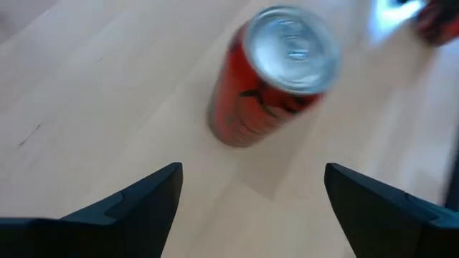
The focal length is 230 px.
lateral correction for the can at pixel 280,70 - Right
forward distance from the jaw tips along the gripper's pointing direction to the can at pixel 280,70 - 0.031 m
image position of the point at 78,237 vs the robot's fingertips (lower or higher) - Lower
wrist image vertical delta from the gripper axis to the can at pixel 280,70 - 0.044 m up
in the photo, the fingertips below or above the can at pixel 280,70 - Below
